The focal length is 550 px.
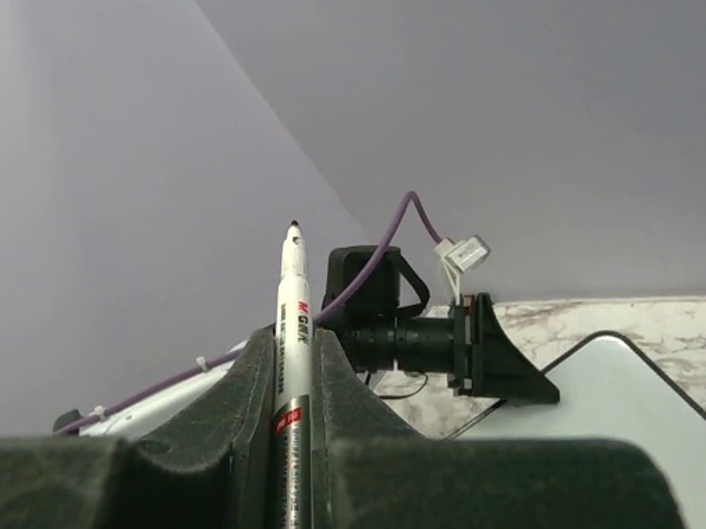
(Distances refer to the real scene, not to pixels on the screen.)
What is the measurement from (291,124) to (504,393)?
681mm

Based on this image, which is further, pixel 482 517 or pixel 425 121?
pixel 425 121

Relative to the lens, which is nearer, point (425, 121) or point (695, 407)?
point (695, 407)

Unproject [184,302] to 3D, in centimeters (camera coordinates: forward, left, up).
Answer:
(86.4, 27.1, -6.1)

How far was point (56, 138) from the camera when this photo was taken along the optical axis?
2.513 feet

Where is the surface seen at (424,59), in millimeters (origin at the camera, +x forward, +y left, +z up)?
(771, -98, 287)

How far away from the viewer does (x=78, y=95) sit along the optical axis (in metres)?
0.793

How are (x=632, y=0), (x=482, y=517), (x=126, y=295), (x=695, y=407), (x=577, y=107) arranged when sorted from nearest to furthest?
(x=482, y=517)
(x=695, y=407)
(x=632, y=0)
(x=577, y=107)
(x=126, y=295)

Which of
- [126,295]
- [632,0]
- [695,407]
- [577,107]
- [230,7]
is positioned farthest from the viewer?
[230,7]

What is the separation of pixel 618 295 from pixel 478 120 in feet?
1.149

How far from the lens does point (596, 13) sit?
0.613 m

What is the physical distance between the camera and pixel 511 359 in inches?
20.62

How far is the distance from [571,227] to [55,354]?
76.7 cm

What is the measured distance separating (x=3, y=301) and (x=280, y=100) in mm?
565

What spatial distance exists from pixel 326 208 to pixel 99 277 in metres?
0.449

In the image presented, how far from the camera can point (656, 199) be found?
0.723m

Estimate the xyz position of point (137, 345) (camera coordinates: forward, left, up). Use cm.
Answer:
(81.0, 32.8, -12.4)

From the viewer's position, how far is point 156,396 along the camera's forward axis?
46.3 centimetres

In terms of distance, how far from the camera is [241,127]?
0.964 meters

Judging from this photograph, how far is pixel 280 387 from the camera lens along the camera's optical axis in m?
0.120

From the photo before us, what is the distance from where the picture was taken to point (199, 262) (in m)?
0.888

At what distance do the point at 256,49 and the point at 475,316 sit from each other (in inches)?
25.69

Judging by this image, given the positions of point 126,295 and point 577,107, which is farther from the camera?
point 126,295
